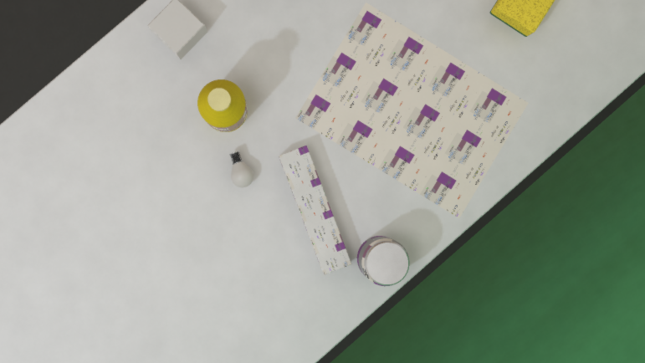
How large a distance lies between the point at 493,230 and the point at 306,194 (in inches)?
38.70

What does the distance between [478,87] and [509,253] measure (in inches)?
24.58

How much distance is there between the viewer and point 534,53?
1.315 m

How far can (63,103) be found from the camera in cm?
126.9

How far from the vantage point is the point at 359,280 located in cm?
129.5

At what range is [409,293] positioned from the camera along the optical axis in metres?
2.212

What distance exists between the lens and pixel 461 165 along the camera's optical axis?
130.6 cm

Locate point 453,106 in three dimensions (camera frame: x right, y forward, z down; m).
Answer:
(0.203, 1.306, -0.116)

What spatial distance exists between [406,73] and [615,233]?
0.478m

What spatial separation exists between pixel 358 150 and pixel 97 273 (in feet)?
1.438

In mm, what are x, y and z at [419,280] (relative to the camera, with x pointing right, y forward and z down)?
(255, 2219, 260)

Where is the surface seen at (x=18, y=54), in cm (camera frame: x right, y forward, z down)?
(-78.5, 215.8, -32.7)

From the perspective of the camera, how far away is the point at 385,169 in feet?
4.260

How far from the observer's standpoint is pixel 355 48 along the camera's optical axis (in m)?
1.297

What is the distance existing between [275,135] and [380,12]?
0.250m

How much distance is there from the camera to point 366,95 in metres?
1.298

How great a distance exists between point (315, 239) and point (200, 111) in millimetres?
260

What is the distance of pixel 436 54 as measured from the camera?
51.37 inches
